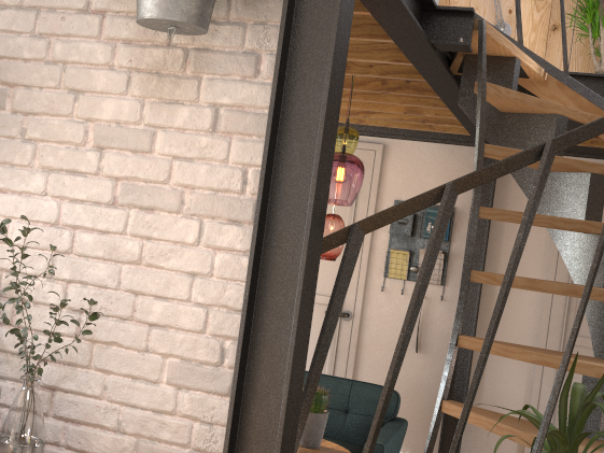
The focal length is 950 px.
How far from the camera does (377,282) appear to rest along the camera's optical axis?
7.05 metres

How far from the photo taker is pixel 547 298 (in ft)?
22.0

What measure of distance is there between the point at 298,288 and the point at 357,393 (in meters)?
3.51

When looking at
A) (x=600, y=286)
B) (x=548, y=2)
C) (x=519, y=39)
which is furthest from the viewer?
(x=548, y=2)

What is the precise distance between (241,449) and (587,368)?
4.24ft

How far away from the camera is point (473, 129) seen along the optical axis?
19.2 feet

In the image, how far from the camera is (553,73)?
434 cm

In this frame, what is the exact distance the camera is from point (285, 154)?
7.47 feet

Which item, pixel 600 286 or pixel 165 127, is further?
pixel 600 286

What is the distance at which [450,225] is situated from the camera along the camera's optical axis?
22.7 feet

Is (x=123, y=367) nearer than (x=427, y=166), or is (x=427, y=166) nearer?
(x=123, y=367)

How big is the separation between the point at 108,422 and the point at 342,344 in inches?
186

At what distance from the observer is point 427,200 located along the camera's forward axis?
94.6 inches

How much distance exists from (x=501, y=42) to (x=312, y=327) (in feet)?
12.4

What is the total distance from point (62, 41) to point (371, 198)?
185 inches

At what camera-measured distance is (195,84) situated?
2386 mm

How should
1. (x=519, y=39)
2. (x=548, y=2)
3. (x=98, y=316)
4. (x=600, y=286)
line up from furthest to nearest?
(x=548, y=2)
(x=519, y=39)
(x=600, y=286)
(x=98, y=316)

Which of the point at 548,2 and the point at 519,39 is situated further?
the point at 548,2

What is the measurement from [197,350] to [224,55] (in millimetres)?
738

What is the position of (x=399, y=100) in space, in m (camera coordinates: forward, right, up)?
(5.33, 0.54, 0.70)

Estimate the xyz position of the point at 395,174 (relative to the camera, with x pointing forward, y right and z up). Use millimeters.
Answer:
(7039, 682, 379)

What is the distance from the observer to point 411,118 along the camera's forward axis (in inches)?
240

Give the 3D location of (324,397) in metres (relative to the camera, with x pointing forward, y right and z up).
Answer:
(4.49, 0.10, -0.80)
